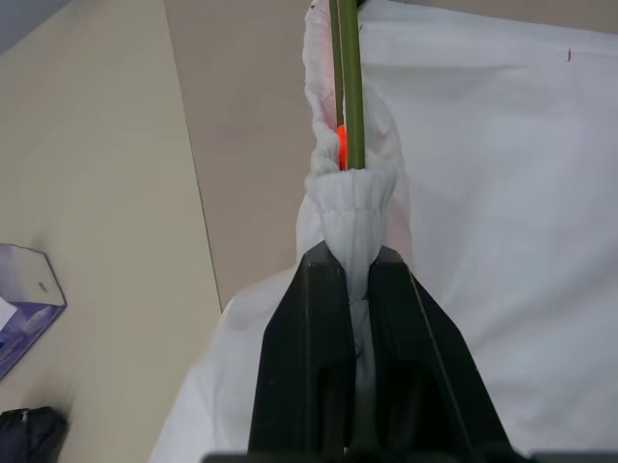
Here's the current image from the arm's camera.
depth of point (448,284):
23 centimeters
camera depth of point (590,131):
23 centimeters
est. distance point (496,334) to point (456,252):
5 centimeters
camera-to-point (529,104) distance:
24 centimeters
viewer distance to point (546,97):
24 centimeters
